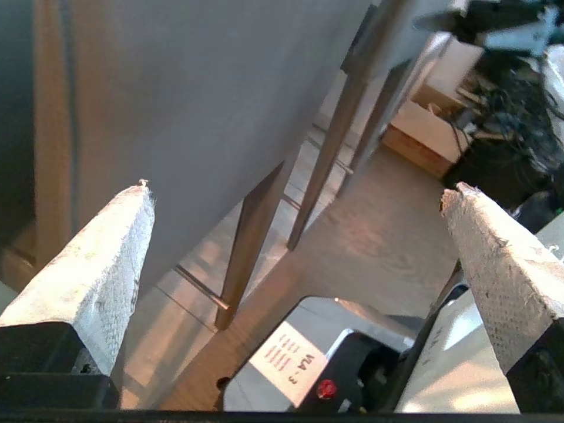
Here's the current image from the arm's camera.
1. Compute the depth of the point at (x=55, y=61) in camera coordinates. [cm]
I'd say 11.8 centimeters.
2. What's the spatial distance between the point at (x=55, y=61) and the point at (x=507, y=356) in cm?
Around 15.3 centimeters.
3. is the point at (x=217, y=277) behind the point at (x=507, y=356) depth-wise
yes
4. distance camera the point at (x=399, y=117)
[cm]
156.5 centimeters from the camera.
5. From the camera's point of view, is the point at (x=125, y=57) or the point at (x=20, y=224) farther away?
the point at (x=20, y=224)
